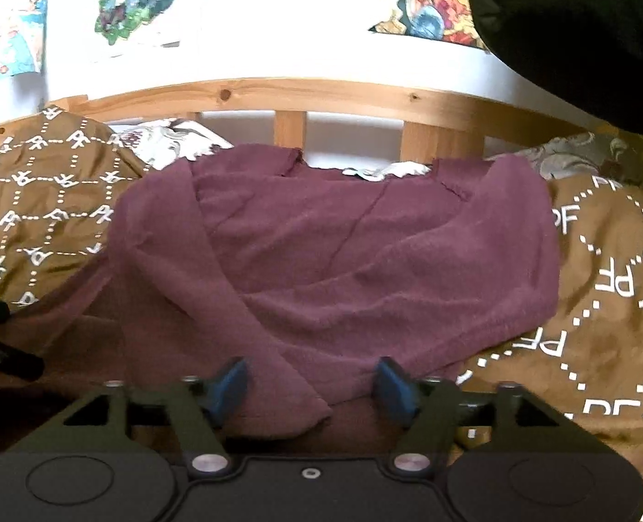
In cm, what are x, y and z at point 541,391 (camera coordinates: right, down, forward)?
(11.9, 6.8, 14.6)

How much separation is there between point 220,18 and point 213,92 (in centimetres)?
16.7

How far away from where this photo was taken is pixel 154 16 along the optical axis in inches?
19.53

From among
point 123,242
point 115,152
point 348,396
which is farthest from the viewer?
point 115,152

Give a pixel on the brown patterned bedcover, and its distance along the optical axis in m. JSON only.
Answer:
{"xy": [607, 331], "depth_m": 0.156}

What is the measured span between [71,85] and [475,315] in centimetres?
94.1

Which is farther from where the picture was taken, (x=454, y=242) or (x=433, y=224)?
(x=433, y=224)

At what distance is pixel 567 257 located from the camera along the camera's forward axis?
198 millimetres

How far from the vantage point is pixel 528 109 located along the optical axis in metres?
0.390

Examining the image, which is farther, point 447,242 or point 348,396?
point 447,242

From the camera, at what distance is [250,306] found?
0.240 metres

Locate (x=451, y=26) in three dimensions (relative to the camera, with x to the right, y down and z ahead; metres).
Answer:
(0.205, -0.372, 0.418)

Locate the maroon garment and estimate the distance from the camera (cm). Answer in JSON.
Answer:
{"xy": [330, 258], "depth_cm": 27.7}

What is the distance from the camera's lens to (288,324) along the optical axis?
227 millimetres

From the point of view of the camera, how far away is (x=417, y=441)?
0.202ft

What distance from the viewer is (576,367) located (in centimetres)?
14.9

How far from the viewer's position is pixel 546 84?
0.743 ft

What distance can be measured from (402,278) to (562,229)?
13.3cm

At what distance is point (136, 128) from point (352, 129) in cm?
35.8
